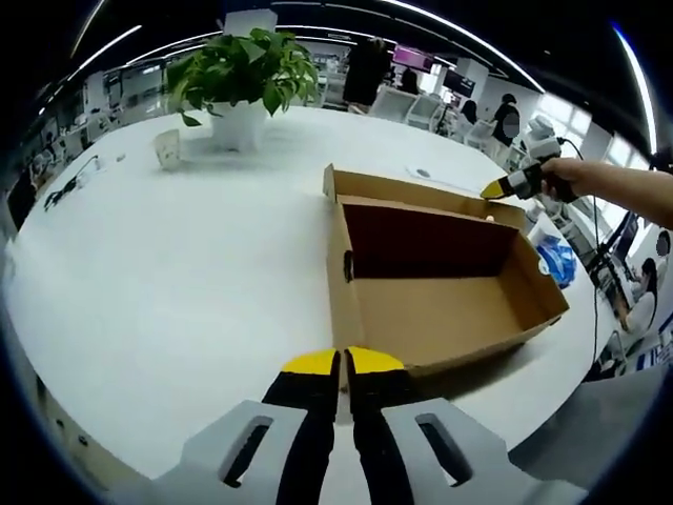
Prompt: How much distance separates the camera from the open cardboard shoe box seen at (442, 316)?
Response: 0.24 m

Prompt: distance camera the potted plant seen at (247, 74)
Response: 0.29 m

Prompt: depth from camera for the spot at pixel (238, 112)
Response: 0.37 m

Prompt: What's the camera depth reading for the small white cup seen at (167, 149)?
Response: 0.33 m

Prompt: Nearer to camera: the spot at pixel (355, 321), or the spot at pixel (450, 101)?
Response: the spot at pixel (355, 321)

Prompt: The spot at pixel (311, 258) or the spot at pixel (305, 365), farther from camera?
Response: the spot at pixel (311, 258)

